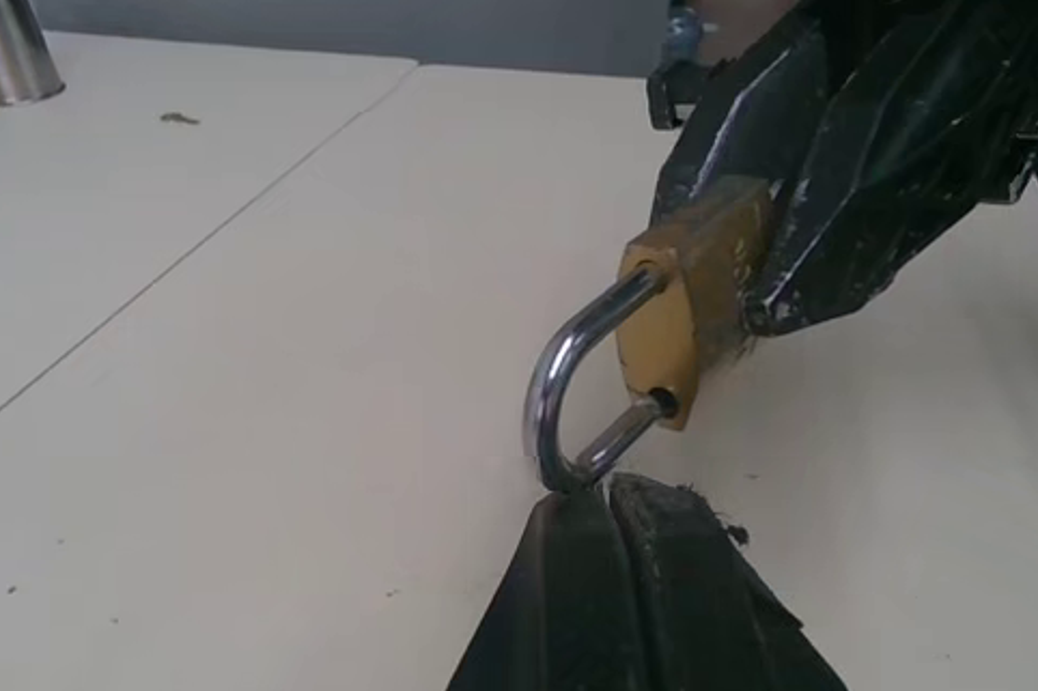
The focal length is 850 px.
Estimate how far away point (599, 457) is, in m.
0.091
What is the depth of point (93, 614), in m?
0.208
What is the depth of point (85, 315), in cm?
31.6
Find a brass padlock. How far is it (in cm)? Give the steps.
Location: (672, 304)
Edges: (541, 476), (770, 196)
Size in the image = sqrt((770 - 541)^2 + (476 - 196)^2) = 362 px
Real size: about 4.2 cm
Depth = focal length * real size / size in the image = 850 * 4.2 / 362 = 9.9 cm
